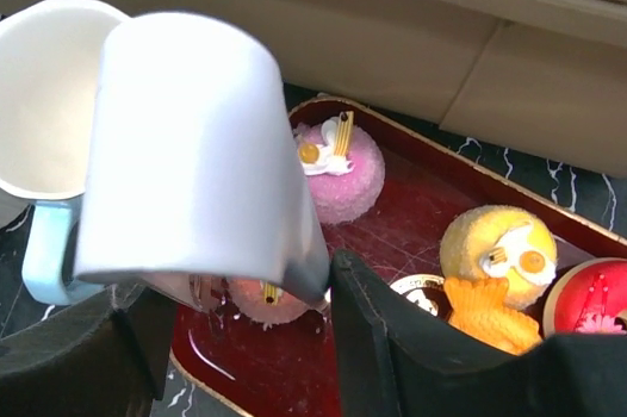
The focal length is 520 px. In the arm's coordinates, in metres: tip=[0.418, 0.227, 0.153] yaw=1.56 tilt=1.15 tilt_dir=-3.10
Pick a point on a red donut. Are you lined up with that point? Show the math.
Red donut: at (614, 294)
Spot straight below the gripper: (252, 260)
Gap right in the picture ≈ 0.152 m
Gap up in the picture ≈ -0.003 m
Picture right, in the arm's axes = (cos(yaw), sin(yaw)) = (cos(1.56), sin(1.56)) = (0.011, 1.000)
Picture up, in the arm's axes = (-sin(yaw), cos(yaw)) = (-1.000, 0.011)
Move = gap right × picture right + gap up × picture up = 0.152 × (0.011, 1.000) + (-0.003) × (-1.000, 0.011) = (0.005, 0.152) m
New position = tip + move = (0.418, 0.227) + (0.005, 0.152) = (0.423, 0.379) m
Distance to move = √(0.005² + 0.152²) = 0.152 m
Lined up (within 0.02 m)? 0.152 ≥ 0.02, so no
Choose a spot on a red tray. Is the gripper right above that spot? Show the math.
Red tray: at (262, 369)
Spot straight below the gripper: (252, 260)
Gap right in the picture ≈ -0.015 m
Gap up in the picture ≈ -0.036 m
Picture right, in the arm's axes = (cos(yaw), sin(yaw)) = (cos(1.56), sin(1.56)) = (0.011, 1.000)
Picture up, in the arm's axes = (-sin(yaw), cos(yaw)) = (-1.000, 0.011)
Move = gap right × picture right + gap up × picture up = -0.015 × (0.011, 1.000) + (-0.036) × (-1.000, 0.011) = (0.036, -0.015) m
New position = tip + move = (0.418, 0.227) + (0.036, -0.015) = (0.454, 0.212) m
Distance to move = √(0.036² + (-0.015)²) = 0.039 m
Lined up (within 0.02 m)? 0.039 ≥ 0.02, so no
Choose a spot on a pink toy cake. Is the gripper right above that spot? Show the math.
Pink toy cake: at (340, 153)
Spot straight below the gripper: (252, 260)
Gap right in the picture ≈ 0.029 m
Gap up in the picture ≈ 0.068 m
Picture right, in the arm's axes = (cos(yaw), sin(yaw)) = (cos(1.56), sin(1.56)) = (0.011, 1.000)
Picture up, in the arm's axes = (-sin(yaw), cos(yaw)) = (-1.000, 0.011)
Move = gap right × picture right + gap up × picture up = 0.029 × (0.011, 1.000) + 0.068 × (-1.000, 0.011) = (-0.068, 0.030) m
New position = tip + move = (0.418, 0.227) + (-0.068, 0.030) = (0.350, 0.257) m
Distance to move = √((-0.068)² + 0.030²) = 0.074 m
Lined up (within 0.02 m)? 0.074 ≥ 0.02, so no
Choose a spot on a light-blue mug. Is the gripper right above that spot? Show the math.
Light-blue mug: at (24, 105)
Spot straight below the gripper: (252, 260)
Gap right in the picture ≈ -0.092 m
Gap up in the picture ≈ 0.065 m
Picture right, in the arm's axes = (cos(yaw), sin(yaw)) = (cos(1.56), sin(1.56)) = (0.011, 1.000)
Picture up, in the arm's axes = (-sin(yaw), cos(yaw)) = (-1.000, 0.011)
Move = gap right × picture right + gap up × picture up = -0.092 × (0.011, 1.000) + 0.065 × (-1.000, 0.011) = (-0.066, -0.091) m
New position = tip + move = (0.418, 0.227) + (-0.066, -0.091) = (0.352, 0.136) m
Distance to move = √((-0.066)² + (-0.091)²) = 0.112 m
Lined up (within 0.02 m)? 0.112 ≥ 0.02, so no
